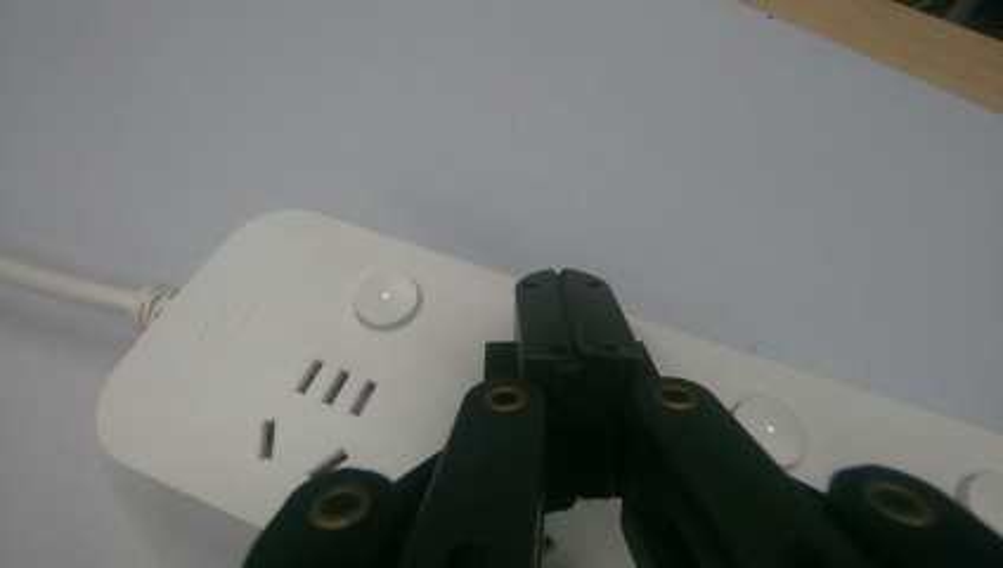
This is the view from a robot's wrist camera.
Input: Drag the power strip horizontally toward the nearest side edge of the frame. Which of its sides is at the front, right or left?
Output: left
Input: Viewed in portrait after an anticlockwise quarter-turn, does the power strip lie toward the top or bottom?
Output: bottom
